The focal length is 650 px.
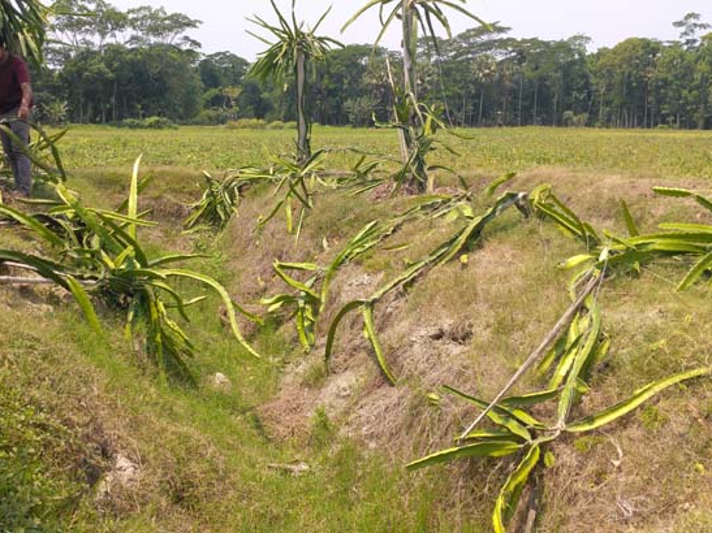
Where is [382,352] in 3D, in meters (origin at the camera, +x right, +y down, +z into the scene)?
(0.19, 0.64, 4.81)

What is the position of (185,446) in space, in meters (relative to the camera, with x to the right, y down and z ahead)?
(-1.01, 1.07, 3.81)

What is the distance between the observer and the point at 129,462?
3.46m

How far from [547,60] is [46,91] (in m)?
47.5

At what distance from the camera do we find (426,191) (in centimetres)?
820

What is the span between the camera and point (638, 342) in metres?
3.57

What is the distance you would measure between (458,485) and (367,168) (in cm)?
631

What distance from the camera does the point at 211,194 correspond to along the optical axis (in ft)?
35.5

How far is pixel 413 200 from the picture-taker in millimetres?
7367

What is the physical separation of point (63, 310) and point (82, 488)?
2.11 m

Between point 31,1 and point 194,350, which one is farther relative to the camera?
point 31,1

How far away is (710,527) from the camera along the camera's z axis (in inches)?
100

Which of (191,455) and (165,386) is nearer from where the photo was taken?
(191,455)

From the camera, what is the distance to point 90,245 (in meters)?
5.63

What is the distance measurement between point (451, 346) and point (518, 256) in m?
1.11

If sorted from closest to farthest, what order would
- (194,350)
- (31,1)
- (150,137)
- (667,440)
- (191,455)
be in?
(667,440) → (191,455) → (194,350) → (31,1) → (150,137)

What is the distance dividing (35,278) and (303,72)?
272 inches

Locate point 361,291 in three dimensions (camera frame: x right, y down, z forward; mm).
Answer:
(46, 242, 6200)

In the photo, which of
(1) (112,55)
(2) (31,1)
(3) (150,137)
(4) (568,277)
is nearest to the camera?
(4) (568,277)

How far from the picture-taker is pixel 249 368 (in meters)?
6.08

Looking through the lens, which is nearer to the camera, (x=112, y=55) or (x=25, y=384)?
(x=25, y=384)

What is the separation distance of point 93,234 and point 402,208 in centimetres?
351

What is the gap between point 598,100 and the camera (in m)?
66.3
